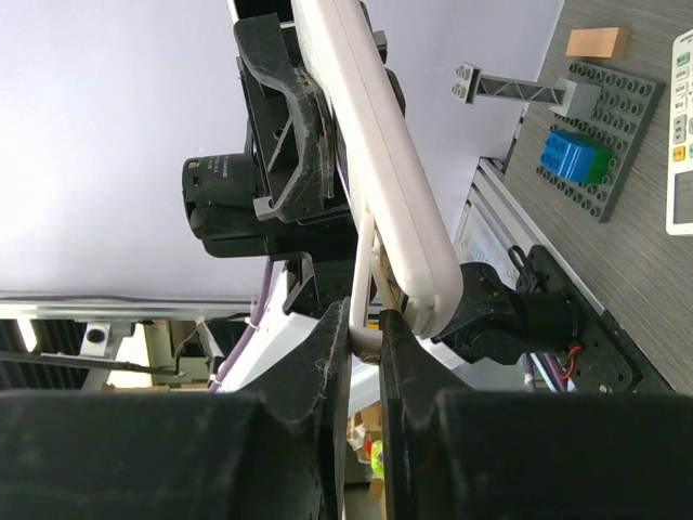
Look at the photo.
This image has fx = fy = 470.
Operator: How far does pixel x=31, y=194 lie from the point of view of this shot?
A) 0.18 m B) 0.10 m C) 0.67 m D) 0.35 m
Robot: C)
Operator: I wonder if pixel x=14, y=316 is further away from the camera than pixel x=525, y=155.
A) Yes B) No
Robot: A)
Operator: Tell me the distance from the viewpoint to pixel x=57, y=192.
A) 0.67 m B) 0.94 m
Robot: A)
